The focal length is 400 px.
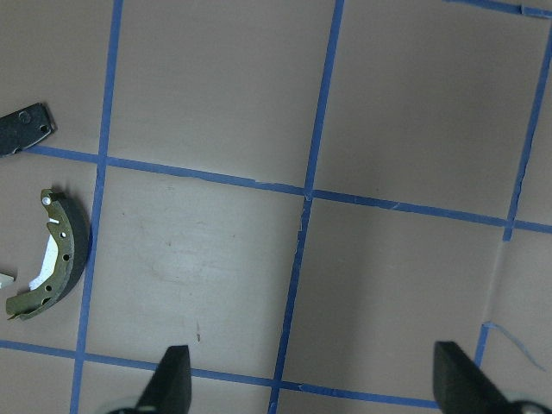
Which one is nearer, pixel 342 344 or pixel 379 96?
pixel 379 96

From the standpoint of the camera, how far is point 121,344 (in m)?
0.480

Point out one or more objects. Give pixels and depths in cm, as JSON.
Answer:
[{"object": "shoe", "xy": [76, 245], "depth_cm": 44.3}]

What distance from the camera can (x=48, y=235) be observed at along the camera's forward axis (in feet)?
1.517

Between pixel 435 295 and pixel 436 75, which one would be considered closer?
pixel 436 75

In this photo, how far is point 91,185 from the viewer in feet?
1.500

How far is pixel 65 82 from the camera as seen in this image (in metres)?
0.444

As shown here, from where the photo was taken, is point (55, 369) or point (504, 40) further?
point (55, 369)

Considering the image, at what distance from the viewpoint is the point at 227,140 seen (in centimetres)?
45.5

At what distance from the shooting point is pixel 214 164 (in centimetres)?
45.8

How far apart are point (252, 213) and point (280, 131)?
100 mm

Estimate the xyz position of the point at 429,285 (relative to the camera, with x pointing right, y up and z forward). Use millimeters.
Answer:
(179, -96, 479)

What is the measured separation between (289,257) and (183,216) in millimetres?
133

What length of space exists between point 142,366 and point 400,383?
31.7 centimetres

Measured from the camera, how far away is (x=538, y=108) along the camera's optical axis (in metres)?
0.458

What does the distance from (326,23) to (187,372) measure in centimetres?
40.8

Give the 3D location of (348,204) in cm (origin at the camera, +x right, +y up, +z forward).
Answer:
(8.0, 0.2, 46.6)

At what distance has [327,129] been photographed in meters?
0.456
